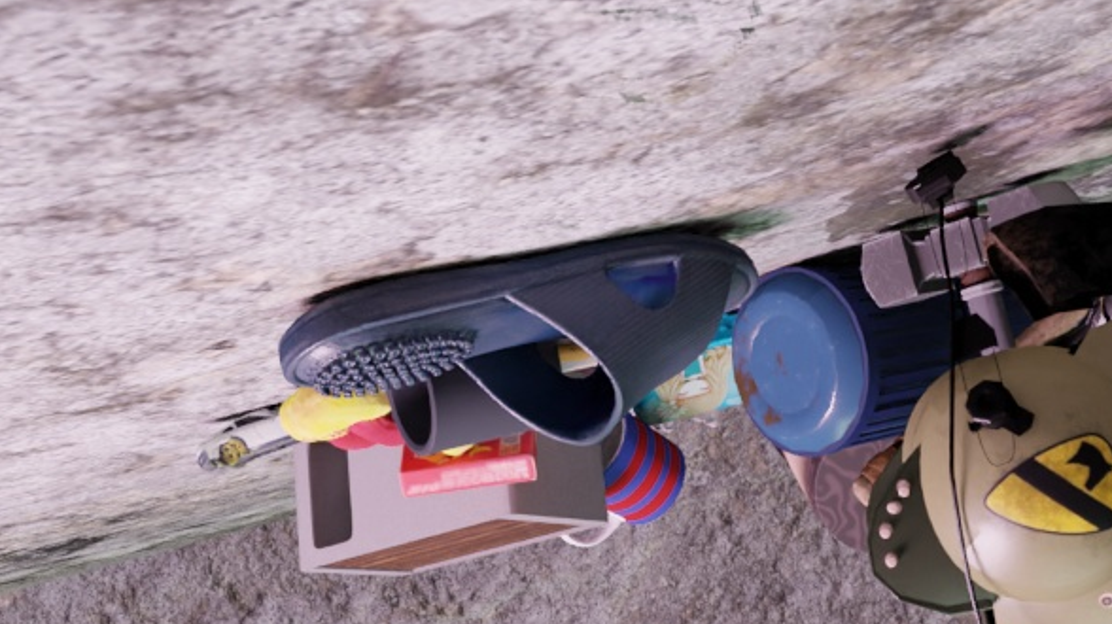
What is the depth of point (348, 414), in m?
1.089
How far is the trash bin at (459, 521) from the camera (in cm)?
134.7
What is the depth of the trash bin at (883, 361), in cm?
122.5
